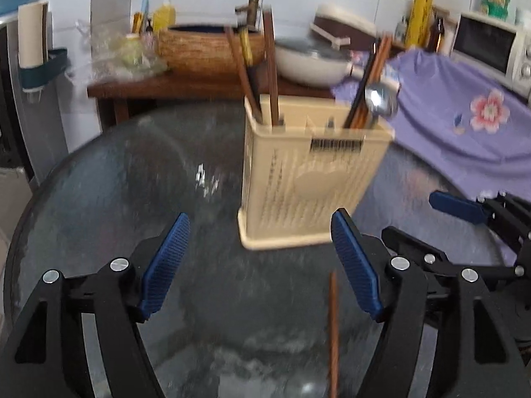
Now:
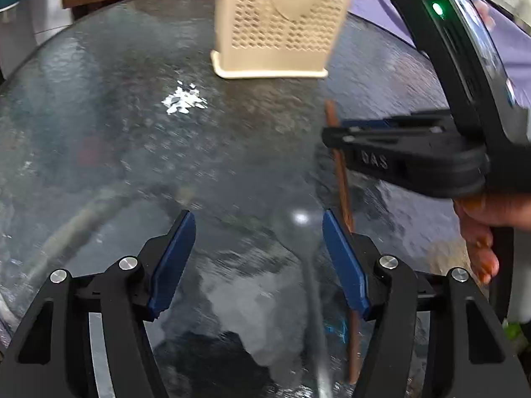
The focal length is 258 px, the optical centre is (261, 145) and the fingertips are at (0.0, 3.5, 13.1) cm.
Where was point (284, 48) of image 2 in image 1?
[307, 222]
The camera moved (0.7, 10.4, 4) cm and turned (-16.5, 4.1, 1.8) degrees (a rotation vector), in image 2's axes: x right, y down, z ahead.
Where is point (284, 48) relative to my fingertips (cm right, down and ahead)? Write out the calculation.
In image 1: (307, 222)
Lens distortion: too large to triangulate
Depth ≈ 25.8 cm
Right of the camera ≈ 2.4 cm
Down from the camera ≈ -10.2 cm
Offset = (right, down, depth) - fingertips = (2.4, -10.2, 25.8) - (0.0, 3.5, 13.1) = (2.4, -13.7, 12.7) cm
Between the fingers? no
